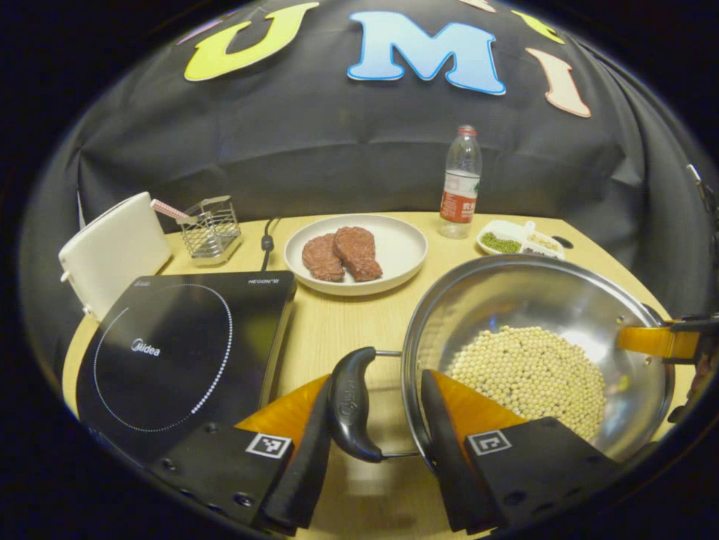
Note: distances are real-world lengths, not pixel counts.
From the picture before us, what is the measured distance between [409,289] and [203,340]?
0.246 m

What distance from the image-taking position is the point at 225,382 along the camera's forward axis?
5.09 inches

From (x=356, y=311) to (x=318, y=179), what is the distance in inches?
13.91

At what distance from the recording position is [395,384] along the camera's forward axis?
19.1 centimetres

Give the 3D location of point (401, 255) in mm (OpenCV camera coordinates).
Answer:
(63, -25, 359)

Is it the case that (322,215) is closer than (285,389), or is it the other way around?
(285,389)

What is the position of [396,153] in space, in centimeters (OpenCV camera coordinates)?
(7.3, -27.6, 44.0)

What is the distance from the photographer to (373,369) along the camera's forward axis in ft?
0.673

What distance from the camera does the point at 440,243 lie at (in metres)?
0.401

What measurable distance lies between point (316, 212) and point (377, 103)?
12.22 inches

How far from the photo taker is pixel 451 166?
34.5 centimetres

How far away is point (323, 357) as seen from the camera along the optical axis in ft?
0.721

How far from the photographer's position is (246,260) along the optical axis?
38.8 centimetres

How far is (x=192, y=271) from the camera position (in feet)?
1.218

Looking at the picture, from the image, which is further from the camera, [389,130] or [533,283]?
[389,130]

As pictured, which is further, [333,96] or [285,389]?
[333,96]

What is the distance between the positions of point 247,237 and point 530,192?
0.696m

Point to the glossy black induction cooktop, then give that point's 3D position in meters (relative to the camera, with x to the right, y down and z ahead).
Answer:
(180,352), at (-0.153, 0.077, 0.148)
